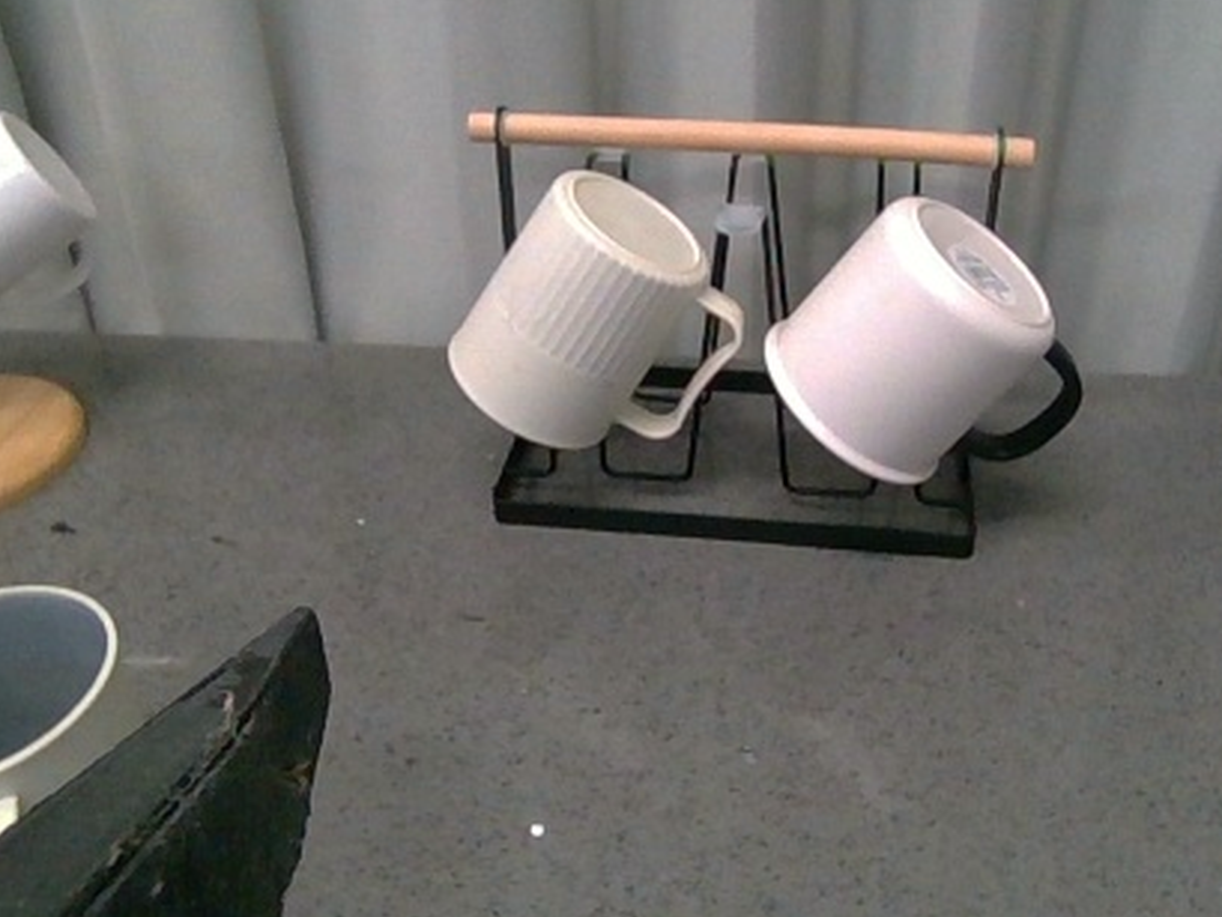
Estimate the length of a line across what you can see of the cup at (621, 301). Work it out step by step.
Actual size: about 11.5 cm
Edge pixels: (529, 440), (676, 219)
Apparent size = sqrt((676 - 529)^2 + (440 - 219)^2) = 265 px
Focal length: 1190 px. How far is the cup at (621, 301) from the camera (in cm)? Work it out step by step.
Depth = focal length * actual size / apparent size = 1190 * 11.5 / 265 = 51.6 cm
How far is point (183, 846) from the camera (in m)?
0.075
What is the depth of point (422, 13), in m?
0.605
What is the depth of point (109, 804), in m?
0.073
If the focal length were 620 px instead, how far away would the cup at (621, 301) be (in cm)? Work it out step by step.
Depth = focal length * actual size / apparent size = 620 * 11.5 / 265 = 26.9 cm
